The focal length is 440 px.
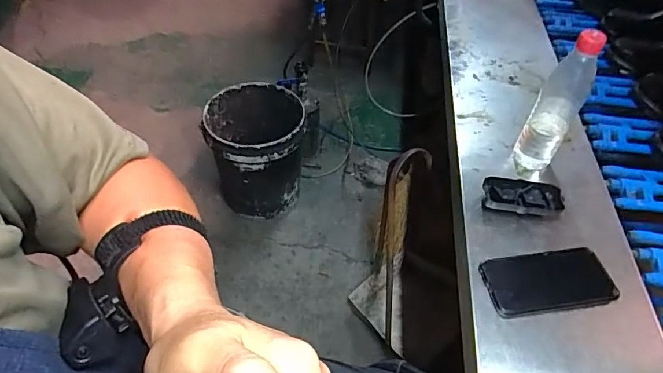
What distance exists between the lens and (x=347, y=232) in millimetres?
1535

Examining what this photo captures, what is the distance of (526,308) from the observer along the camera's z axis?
21.64 inches

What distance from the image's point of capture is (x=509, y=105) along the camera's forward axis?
819 millimetres

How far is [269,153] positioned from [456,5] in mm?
641

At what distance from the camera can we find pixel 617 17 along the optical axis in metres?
1.083

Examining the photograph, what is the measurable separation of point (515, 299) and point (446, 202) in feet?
2.013

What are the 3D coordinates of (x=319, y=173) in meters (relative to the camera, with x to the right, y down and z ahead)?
(-0.047, -0.052, 1.732)

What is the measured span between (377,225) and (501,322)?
3.232 feet

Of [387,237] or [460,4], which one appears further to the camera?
[460,4]

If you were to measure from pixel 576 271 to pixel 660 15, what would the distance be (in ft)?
2.730

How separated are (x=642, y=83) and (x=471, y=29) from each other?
1.221ft

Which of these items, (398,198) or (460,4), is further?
(398,198)

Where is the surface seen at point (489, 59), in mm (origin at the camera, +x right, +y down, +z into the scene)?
(340, -273, 938)

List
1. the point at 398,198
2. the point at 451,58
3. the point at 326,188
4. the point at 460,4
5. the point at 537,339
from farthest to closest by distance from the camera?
the point at 326,188 > the point at 398,198 > the point at 460,4 > the point at 451,58 > the point at 537,339

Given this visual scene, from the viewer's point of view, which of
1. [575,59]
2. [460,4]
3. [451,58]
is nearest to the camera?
[575,59]

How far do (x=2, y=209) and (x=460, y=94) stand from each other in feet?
2.510

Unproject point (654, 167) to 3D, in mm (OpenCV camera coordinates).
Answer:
(594, -35, 802)

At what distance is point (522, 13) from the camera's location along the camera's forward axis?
3.605 ft

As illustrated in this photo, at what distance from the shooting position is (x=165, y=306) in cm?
23.5

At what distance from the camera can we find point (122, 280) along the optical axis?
0.962ft

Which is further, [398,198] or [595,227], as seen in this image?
[398,198]

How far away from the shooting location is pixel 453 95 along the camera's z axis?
0.849m

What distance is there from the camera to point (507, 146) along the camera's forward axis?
29.65 inches
